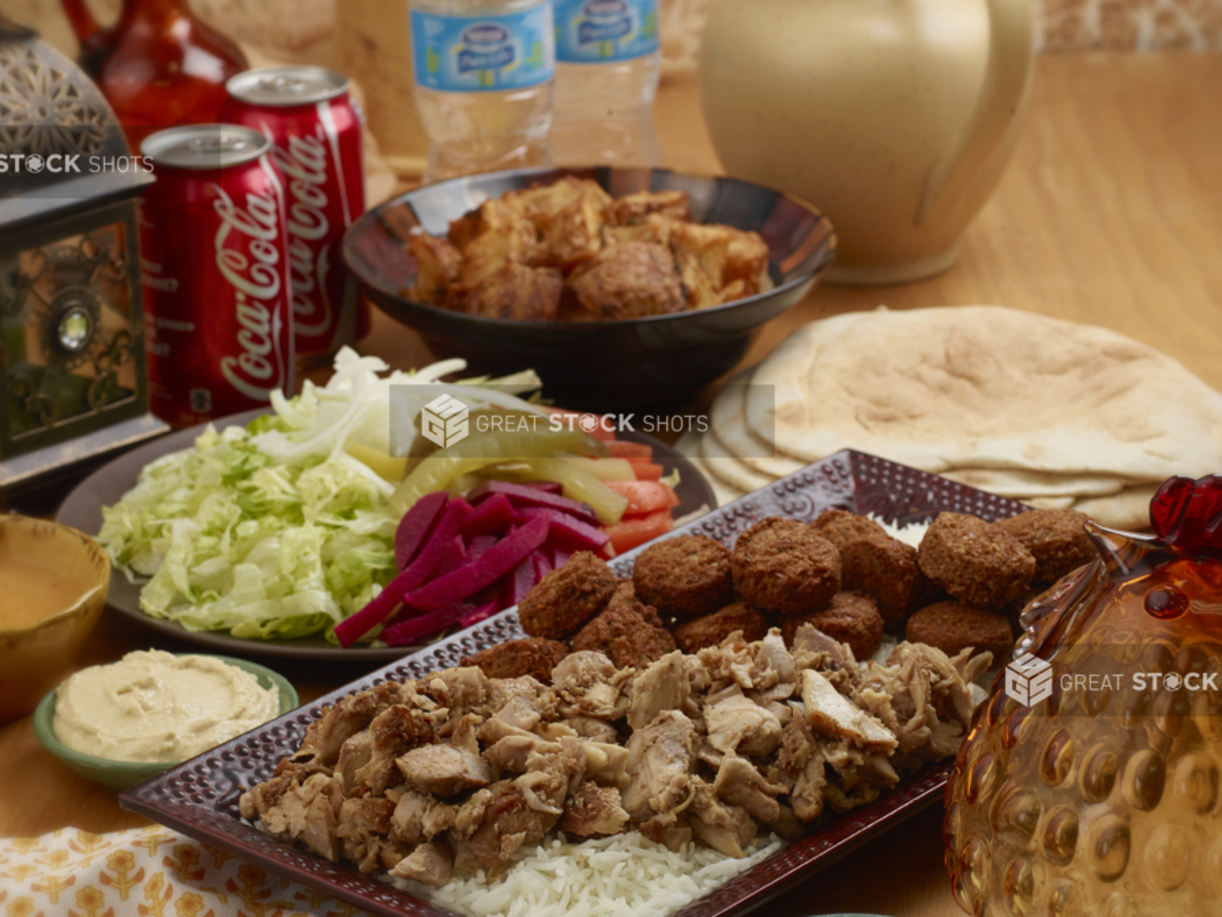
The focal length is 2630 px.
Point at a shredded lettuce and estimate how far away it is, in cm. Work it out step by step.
Position in the image: (275, 510)
Endpoints: (142, 602), (529, 374)
Span in the image = sqrt((529 - 142)**2 + (602 - 374)**2) = 449 px
Actual span ~ 17.7 cm
Distance = focal length * actual span / span in the image = 2630 * 17.7 / 449 = 103.7 cm
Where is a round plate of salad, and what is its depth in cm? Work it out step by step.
Position in the image: (368, 514)
Endpoints: (57, 518), (698, 468)
Span in the image = sqrt((698 - 57)**2 + (518 - 468)**2) = 643 px
Actual span ~ 25.4 cm
Distance = focal length * actual span / span in the image = 2630 * 25.4 / 643 = 103.9 cm
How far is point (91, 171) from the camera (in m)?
1.063
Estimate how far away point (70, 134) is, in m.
1.055
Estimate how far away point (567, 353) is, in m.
1.138
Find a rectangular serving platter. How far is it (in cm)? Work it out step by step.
Position in the image: (748, 890)
Endpoints: (145, 816), (1022, 506)
Span in the image = sqrt((1022 - 145)**2 + (816 - 506)**2) = 930 px
Actual span ~ 30.2 cm
Distance = focal length * actual span / span in the image = 2630 * 30.2 / 930 = 85.4 cm
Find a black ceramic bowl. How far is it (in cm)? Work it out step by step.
Position in the image: (598, 342)
Endpoints: (365, 288), (808, 288)
Span in the image = 808 - 365 = 443 px
Actual span ~ 19.6 cm
Distance = focal length * actual span / span in the image = 2630 * 19.6 / 443 = 116.4 cm
